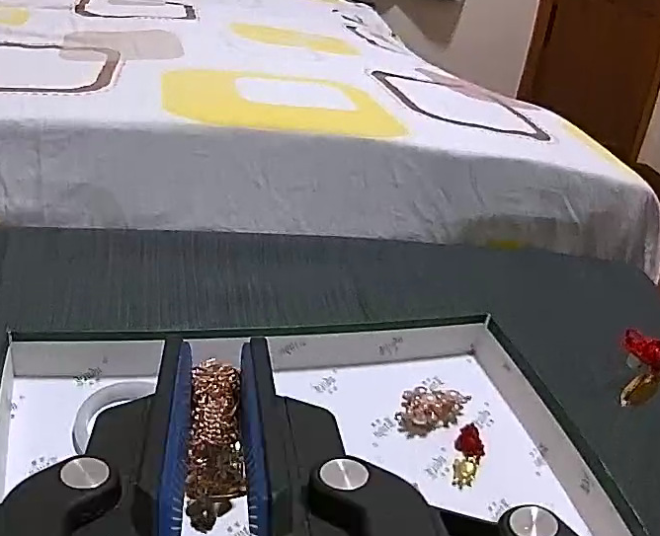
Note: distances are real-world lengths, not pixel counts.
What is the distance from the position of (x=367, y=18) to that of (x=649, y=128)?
1.79 metres

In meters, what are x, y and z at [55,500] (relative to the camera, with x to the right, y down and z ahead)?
(-0.034, 0.032, 0.070)

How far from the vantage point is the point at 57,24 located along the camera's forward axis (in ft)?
2.79

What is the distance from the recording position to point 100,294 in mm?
442

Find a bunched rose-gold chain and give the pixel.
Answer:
(212, 434)

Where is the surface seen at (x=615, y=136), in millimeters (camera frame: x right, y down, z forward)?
(1318, -552, 2516)

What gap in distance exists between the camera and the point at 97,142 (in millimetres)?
522

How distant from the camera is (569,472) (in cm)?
34.9

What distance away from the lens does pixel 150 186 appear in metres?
0.54

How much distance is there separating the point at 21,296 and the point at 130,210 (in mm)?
154

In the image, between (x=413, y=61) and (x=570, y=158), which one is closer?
(x=570, y=158)

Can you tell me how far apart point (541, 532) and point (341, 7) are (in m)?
1.69

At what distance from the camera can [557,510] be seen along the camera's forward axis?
1.100ft

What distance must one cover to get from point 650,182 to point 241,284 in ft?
8.95

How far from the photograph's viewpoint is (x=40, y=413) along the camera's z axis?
315 mm

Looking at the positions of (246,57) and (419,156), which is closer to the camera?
(419,156)

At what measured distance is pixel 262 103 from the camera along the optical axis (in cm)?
63.2

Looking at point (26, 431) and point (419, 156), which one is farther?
point (419, 156)
